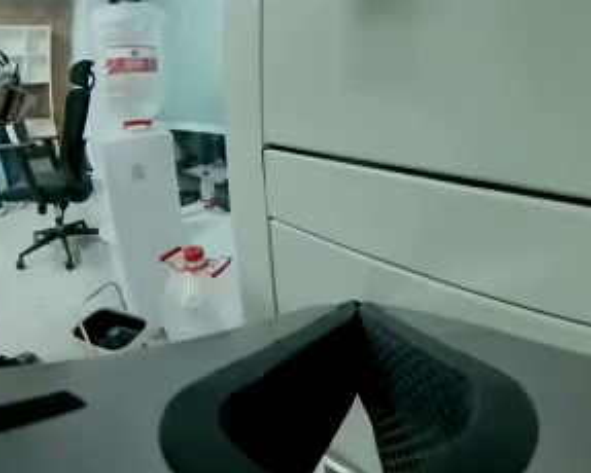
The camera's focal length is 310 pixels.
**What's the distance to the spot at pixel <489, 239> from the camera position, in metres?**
It's roughly 0.072 metres from the lens.

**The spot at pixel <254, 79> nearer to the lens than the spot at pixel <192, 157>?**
yes

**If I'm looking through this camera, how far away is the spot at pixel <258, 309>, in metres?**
Estimated at 0.176 metres.

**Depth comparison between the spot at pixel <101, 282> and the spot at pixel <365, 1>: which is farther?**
The spot at pixel <101, 282> is the more distant one.

